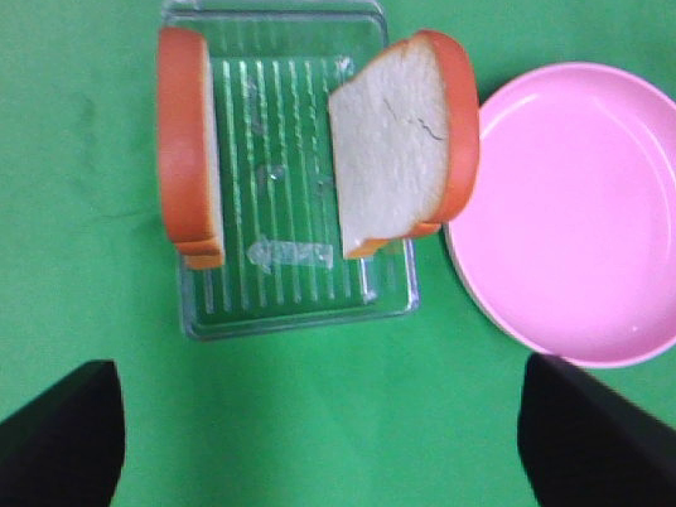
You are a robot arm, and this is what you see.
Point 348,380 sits 40cm from the camera.
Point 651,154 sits 46cm from the camera.
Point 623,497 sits 9cm from the camera.
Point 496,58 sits 45cm from the camera.
